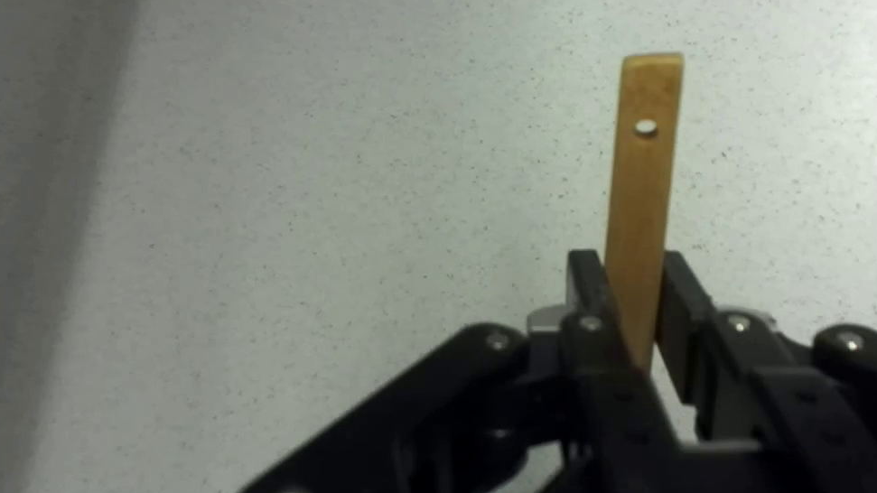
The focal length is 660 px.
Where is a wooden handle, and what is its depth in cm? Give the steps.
Position in the image: (648, 93)
Opposite edges: (609, 207), (667, 213)
Span in pixels = √((667 − 609)² + (213 − 207)²) = 58 px
Actual span ≈ 1.3 cm
Depth = focal length × actual span / span in pixels = 660 × 1.3 / 58 = 14.8 cm
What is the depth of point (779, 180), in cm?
33.0
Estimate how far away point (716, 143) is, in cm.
34.5
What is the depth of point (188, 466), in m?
0.386
